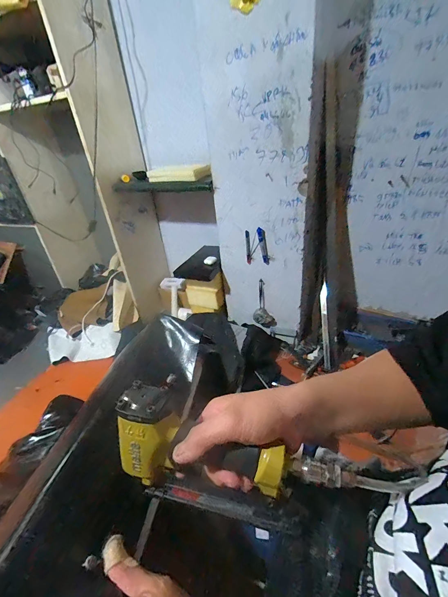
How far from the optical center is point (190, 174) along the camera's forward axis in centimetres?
100.1

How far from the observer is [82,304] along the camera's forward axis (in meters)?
1.441

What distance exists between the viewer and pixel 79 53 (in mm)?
957

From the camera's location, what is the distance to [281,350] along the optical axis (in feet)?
3.742

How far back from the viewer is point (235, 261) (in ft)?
3.656

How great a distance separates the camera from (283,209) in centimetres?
93.7

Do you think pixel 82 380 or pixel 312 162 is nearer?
pixel 312 162

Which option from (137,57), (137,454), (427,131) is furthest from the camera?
(137,57)

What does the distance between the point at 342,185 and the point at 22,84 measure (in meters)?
1.249

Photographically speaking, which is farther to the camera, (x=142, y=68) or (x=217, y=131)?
(x=142, y=68)

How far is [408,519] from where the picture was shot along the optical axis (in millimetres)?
262

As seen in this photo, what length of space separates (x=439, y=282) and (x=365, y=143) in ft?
1.979

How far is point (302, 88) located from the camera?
750 millimetres

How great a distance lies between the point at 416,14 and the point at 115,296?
1427 millimetres

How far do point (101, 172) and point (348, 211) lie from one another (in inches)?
37.90

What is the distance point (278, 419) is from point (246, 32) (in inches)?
36.20

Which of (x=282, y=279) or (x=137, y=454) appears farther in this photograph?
(x=282, y=279)

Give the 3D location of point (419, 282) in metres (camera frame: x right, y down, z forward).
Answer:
(0.782, -0.065, 1.138)

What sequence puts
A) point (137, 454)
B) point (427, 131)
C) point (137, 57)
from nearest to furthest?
point (137, 454) → point (427, 131) → point (137, 57)

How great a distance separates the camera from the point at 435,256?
1.081 meters

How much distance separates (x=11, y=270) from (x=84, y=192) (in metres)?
0.584

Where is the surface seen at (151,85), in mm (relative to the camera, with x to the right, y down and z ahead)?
(-285, -834, 1114)

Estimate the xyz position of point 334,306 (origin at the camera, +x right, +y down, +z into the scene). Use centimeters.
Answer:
(46.7, 3.5, 119.9)
